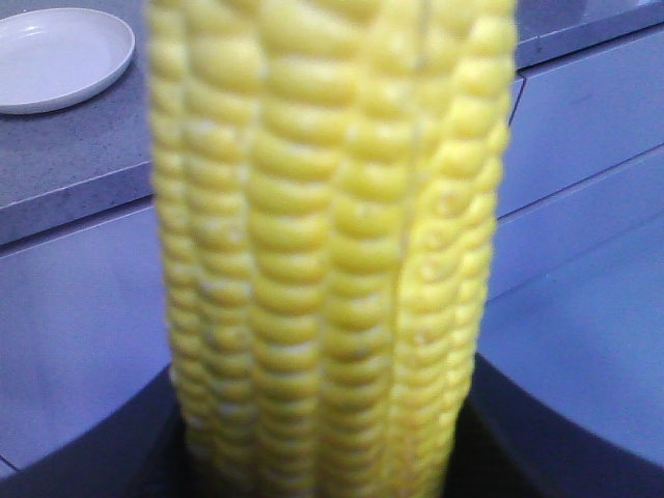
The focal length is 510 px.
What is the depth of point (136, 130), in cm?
51.7
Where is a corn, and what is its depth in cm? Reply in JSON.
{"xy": [330, 132], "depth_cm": 6.0}
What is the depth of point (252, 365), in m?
0.074
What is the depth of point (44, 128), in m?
0.515
